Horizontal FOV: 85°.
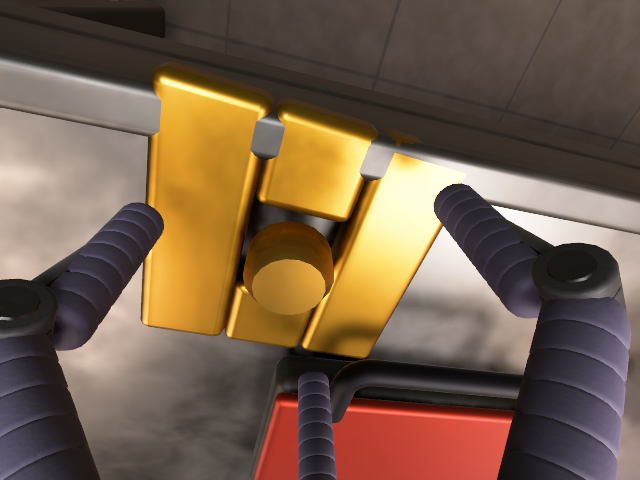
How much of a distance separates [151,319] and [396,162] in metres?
0.13

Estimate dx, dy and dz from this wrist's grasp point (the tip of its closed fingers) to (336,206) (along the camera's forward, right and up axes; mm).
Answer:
(7, 12, 27)

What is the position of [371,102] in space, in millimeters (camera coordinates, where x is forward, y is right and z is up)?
(198, 29, 78)

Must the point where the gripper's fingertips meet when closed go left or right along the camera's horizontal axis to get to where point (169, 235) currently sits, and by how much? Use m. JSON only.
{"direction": "left", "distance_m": 0.055}

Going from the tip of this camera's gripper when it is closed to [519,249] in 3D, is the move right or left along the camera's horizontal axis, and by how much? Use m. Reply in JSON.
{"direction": "right", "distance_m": 0.050}

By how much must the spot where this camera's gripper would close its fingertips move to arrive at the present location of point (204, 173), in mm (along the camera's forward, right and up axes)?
(-3, -36, 38)

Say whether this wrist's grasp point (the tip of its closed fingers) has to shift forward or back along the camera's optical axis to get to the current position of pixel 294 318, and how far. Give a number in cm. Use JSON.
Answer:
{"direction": "forward", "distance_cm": 4.0}

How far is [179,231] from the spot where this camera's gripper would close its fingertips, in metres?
0.05

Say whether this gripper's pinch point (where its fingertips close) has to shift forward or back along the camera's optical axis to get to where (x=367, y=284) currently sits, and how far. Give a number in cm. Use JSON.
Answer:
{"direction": "forward", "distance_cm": 3.1}

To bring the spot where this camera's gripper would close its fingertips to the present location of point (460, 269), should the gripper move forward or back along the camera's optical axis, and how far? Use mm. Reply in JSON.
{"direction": "forward", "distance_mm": 53}

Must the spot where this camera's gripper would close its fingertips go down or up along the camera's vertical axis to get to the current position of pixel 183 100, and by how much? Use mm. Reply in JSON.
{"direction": "up", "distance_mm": 59}

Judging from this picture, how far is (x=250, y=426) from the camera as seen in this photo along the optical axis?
9.96 inches

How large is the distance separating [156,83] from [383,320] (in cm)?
13.8

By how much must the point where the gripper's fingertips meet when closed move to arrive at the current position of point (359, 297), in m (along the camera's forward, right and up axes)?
(0.035, 0.024, -0.013)

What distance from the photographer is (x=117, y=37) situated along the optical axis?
17.8cm

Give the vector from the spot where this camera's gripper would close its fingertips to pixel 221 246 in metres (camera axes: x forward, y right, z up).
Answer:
(0.014, -0.035, 0.012)

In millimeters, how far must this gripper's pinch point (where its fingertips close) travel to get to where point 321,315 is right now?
47

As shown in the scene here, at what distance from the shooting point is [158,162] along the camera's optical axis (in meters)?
0.12

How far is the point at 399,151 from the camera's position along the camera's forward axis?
126 millimetres

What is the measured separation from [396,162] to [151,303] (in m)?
0.12
